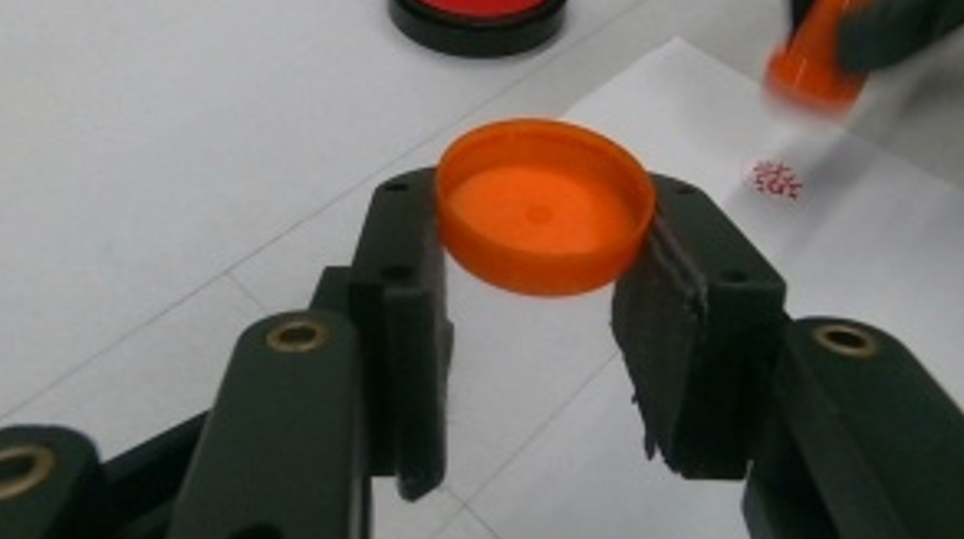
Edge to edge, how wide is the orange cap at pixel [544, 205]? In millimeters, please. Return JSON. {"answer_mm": 31}
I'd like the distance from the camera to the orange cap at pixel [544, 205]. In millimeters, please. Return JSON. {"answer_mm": 109}
